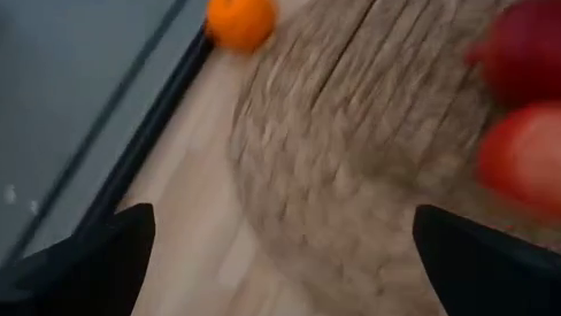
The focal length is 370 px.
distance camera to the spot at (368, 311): 27 cm.
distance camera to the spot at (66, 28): 184 cm.
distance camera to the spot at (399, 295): 27 cm.
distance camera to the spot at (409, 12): 37 cm.
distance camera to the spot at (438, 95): 33 cm.
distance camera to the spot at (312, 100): 36 cm.
